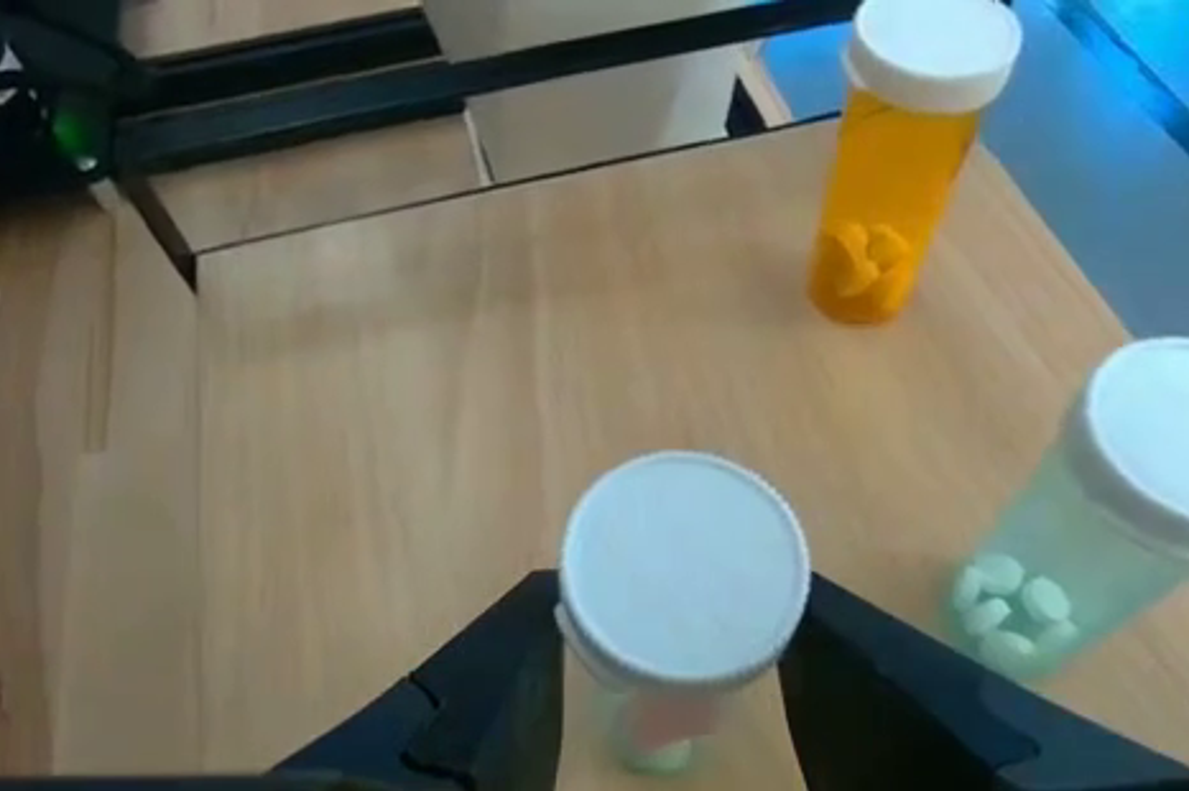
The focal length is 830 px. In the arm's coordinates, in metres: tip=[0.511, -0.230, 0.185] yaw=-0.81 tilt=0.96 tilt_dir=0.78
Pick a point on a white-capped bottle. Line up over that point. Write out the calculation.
White-capped bottle: pixel (682, 572)
Spot straight below the gripper: (684, 600)
Offset right in the picture ≈ -0.001 m
Offset up in the picture ≈ -0.006 m (measured in the arm's xy plane; from this camera angle, the point appears above the landing spot)
Picture right, in the arm's axes = (cos(yaw), sin(yaw)) = (cos(-0.81), sin(-0.81)) = (0.689, -0.724)
Picture up, in the arm's axes = (-sin(yaw), cos(yaw)) = (0.724, 0.689)
Move = offset right × picture right + offset up × picture up = -0.001 × (0.689, -0.724) + (-0.006) × (0.724, 0.689) = (-0.005, -0.003) m
Goal = tip + move = (0.511, -0.230) + (-0.005, -0.003) = (0.506, -0.233) m
Length of the move = √((-0.005)² + (-0.003)²) = 0.006 m
Lined up to begin with (within 0.02 m)? 0.006 < 0.02, so yes
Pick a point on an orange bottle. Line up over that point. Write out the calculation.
Orange bottle: pixel (889, 156)
Spot straight below the gripper: (684, 600)
Offset right in the picture ≈ 0.040 m
Offset up in the picture ≈ 0.079 m
Picture right, in the arm's axes = (cos(yaw), sin(yaw)) = (cos(-0.81), sin(-0.81)) = (0.689, -0.724)
Picture up, in the arm's axes = (-sin(yaw), cos(yaw)) = (0.724, 0.689)
Move = offset right × picture right + offset up × picture up = 0.040 × (0.689, -0.724) + 0.079 × (0.724, 0.689) = (0.085, 0.025) m
Goal = tip + move = (0.511, -0.230) + (0.085, 0.025) = (0.596, -0.205) m
Length of the move = √(0.085² + 0.025²) = 0.089 m
Lined up to begin with (within 0.02 m)? 0.089 ≥ 0.02, so no
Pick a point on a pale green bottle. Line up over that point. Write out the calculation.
Pale green bottle: pixel (1118, 519)
Spot straight below the gripper: (684, 600)
Offset right in the picture ≈ 0.047 m
Offset up in the picture ≈ 0.000 m
Picture right, in the arm's axes = (cos(yaw), sin(yaw)) = (cos(-0.81), sin(-0.81)) = (0.689, -0.724)
Picture up, in the arm's axes = (-sin(yaw), cos(yaw)) = (0.724, 0.689)
Move = offset right × picture right + offset up × picture up = 0.047 × (0.689, -0.724) + 0.000 × (0.724, 0.689) = (0.032, -0.034) m
Goal = tip + move = (0.511, -0.230) + (0.032, -0.034) = (0.543, -0.264) m
Length of the move = √(0.032² + (-0.034)²) = 0.047 m
Lined up to begin with (within 0.02 m)? 0.047 ≥ 0.02, so no
